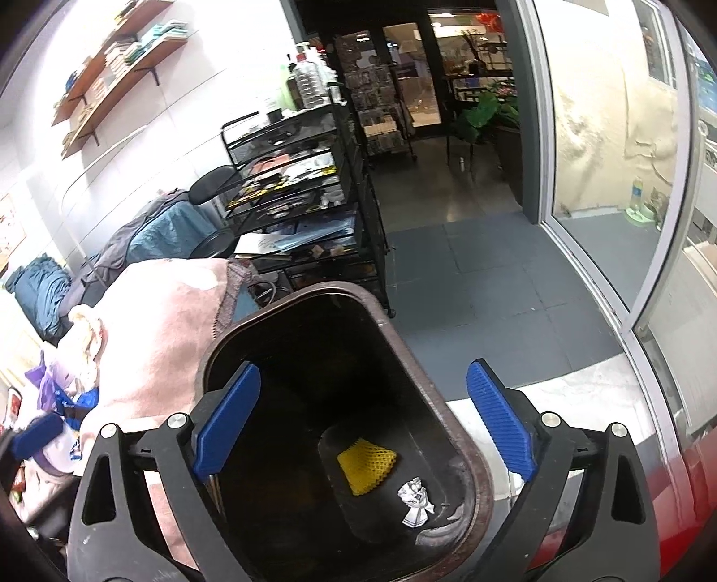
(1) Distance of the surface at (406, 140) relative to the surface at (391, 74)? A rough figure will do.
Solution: About 82 cm
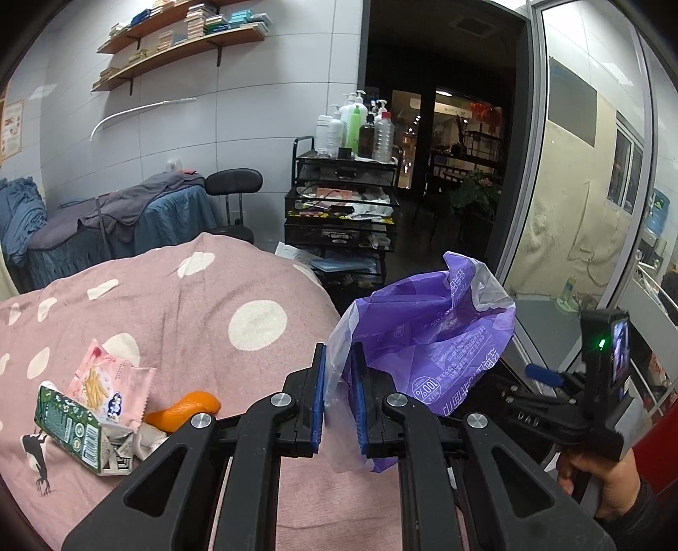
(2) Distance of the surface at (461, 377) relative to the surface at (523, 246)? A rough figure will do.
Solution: About 162 cm
